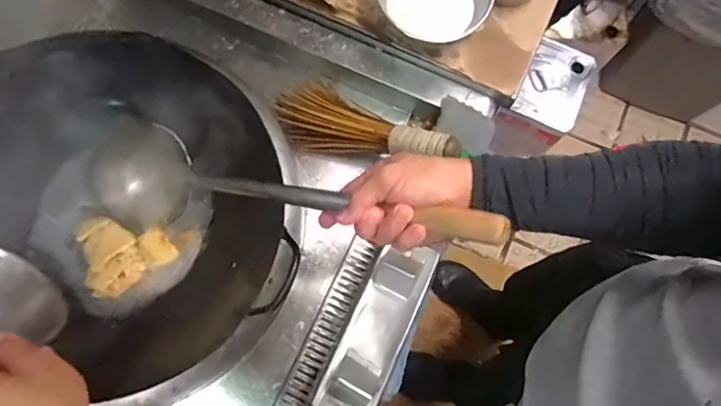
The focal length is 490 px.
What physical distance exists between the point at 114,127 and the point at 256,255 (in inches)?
9.94

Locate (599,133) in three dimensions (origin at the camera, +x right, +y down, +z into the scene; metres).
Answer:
(0.736, -0.214, 1.524)

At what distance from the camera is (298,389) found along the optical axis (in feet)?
2.344

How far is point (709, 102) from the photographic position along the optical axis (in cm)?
150.2

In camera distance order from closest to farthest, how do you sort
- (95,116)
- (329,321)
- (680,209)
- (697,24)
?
(680,209) → (95,116) → (329,321) → (697,24)

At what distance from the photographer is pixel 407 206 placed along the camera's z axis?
0.439 metres

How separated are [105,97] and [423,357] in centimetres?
105.7

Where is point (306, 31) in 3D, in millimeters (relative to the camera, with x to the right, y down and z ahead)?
(-88, -278, 802)

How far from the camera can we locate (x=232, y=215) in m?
0.695

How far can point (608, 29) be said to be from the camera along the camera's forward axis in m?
1.287

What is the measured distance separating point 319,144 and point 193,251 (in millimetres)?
248

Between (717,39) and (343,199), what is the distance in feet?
3.772

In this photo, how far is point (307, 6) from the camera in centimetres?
79.0

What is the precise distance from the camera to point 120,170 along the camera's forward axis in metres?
0.655

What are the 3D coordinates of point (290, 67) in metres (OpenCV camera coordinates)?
(-0.120, -0.231, 0.843)

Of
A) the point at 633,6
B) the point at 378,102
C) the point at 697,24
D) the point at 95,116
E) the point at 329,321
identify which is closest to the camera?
the point at 95,116

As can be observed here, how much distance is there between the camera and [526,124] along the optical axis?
125.7cm

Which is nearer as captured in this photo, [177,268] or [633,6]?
[177,268]

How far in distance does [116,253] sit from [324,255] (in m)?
0.291

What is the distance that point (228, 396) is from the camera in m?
0.717

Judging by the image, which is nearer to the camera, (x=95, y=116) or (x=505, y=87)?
(x=95, y=116)

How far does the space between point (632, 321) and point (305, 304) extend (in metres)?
0.465
